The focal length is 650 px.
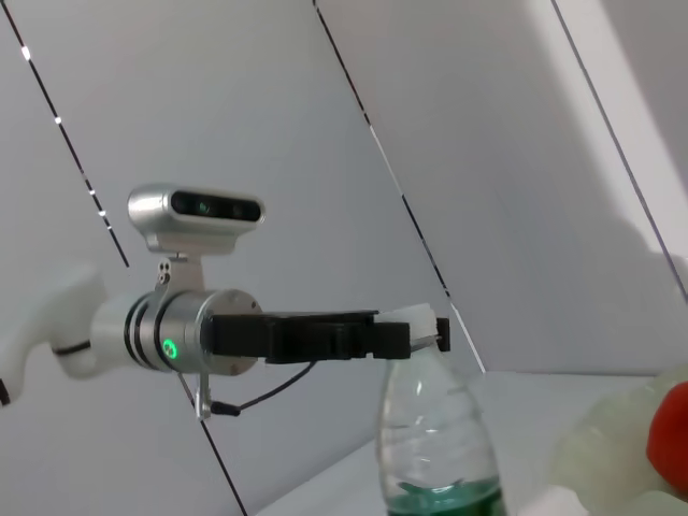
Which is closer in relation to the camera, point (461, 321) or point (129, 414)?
point (129, 414)

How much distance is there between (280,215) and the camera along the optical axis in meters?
0.936

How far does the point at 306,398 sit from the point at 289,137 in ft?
1.241

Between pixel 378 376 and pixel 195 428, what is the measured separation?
0.271m

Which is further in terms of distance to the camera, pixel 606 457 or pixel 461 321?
pixel 461 321

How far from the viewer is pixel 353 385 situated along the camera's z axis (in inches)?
37.60

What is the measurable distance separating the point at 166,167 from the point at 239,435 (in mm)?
382

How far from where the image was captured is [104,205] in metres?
0.864

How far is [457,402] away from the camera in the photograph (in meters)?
0.388

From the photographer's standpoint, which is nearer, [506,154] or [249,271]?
[506,154]

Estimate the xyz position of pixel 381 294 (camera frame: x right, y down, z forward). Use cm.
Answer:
(4.5, 5.2, 97.7)

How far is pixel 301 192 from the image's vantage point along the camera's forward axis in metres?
0.948

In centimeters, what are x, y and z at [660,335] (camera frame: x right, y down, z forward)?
(32.1, 7.9, 68.1)

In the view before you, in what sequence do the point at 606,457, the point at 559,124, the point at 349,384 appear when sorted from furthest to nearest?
the point at 349,384 → the point at 559,124 → the point at 606,457

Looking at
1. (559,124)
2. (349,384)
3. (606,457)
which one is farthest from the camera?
(349,384)

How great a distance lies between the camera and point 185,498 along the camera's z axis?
0.866 metres

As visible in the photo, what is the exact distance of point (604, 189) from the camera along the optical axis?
66.5 cm

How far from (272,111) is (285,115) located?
0.064 ft

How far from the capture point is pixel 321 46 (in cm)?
96.8

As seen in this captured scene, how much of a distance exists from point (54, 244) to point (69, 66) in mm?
235

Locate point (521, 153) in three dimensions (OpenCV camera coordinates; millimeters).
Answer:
(194, -121, 744)

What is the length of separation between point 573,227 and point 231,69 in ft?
1.695

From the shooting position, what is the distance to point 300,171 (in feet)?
3.115
